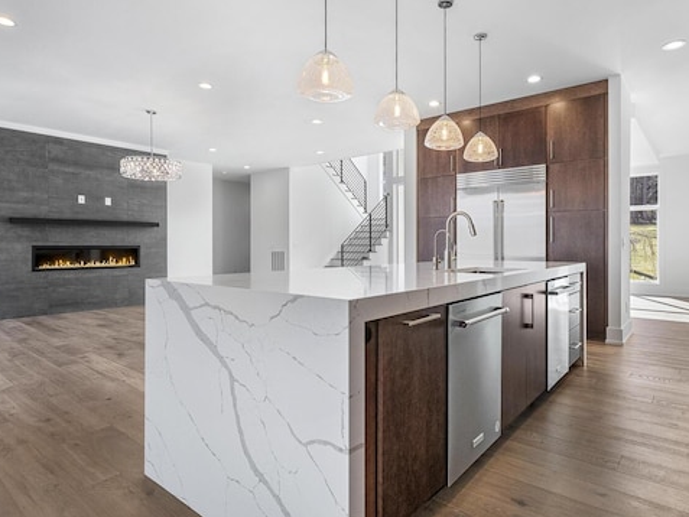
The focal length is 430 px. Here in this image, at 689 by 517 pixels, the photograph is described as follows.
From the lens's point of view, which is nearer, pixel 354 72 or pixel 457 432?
pixel 457 432

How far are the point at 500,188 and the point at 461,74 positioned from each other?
162cm

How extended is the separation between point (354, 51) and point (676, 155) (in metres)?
7.87

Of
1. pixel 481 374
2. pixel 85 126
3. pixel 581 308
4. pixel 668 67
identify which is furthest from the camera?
pixel 85 126

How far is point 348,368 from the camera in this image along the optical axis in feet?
4.08

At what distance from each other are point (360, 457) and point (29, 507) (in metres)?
1.48

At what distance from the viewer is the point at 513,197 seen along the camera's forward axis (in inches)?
210

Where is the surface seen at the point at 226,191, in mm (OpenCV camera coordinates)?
(-3244, -1869, 12063)

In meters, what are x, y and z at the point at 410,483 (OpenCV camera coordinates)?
(0.24, 0.81, 1.55)

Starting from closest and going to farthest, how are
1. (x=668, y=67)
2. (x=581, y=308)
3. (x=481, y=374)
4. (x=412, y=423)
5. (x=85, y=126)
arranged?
1. (x=412, y=423)
2. (x=481, y=374)
3. (x=581, y=308)
4. (x=668, y=67)
5. (x=85, y=126)

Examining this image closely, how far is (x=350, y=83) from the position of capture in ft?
8.17

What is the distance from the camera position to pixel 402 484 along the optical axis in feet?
4.97

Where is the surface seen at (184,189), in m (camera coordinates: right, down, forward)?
(-3.33, -1.44, 9.17)

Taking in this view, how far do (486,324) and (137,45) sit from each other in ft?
12.9

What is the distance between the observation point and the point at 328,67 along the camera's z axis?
7.92 feet

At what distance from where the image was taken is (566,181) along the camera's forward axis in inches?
193

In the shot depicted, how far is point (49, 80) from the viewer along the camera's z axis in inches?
193

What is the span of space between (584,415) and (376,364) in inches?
76.3

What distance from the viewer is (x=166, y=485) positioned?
1943 mm

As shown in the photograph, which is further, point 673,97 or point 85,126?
point 85,126

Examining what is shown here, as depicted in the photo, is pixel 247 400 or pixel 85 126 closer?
pixel 247 400

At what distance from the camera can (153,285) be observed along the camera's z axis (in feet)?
6.53

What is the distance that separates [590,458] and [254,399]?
5.54ft
